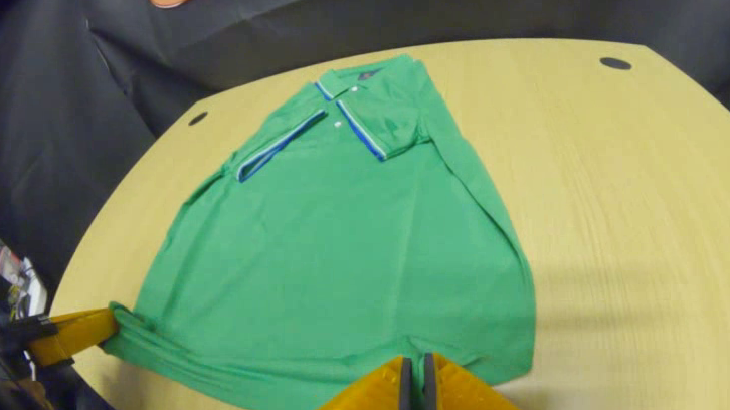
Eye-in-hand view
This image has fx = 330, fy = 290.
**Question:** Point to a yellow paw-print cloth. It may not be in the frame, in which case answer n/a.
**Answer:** n/a

